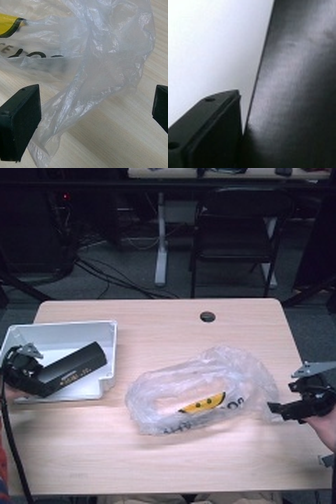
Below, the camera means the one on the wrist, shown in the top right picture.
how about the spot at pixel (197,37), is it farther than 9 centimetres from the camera Yes
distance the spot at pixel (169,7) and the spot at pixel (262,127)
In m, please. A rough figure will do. 0.11 metres
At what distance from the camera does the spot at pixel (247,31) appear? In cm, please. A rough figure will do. Roughly 17 centimetres from the viewpoint.
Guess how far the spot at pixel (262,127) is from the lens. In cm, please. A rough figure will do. It's 9 centimetres away.
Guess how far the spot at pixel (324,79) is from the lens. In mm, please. The camera is 93 millimetres from the spot at pixel (324,79).
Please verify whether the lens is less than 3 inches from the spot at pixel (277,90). No
